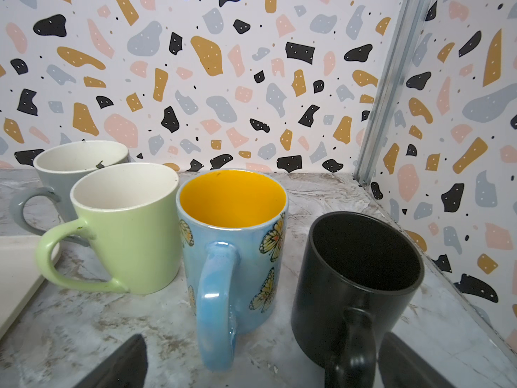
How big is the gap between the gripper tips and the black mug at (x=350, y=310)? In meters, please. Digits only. 0.08
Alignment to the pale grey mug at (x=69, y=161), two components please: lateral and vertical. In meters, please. 0.22 to the left; 0.02 up
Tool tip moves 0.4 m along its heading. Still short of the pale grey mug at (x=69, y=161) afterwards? Nope
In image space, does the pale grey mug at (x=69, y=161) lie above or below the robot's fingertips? Above
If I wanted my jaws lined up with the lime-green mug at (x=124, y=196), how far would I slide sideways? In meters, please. 0.13 to the left
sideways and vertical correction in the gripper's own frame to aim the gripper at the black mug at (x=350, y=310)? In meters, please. 0.05 to the right; 0.03 down
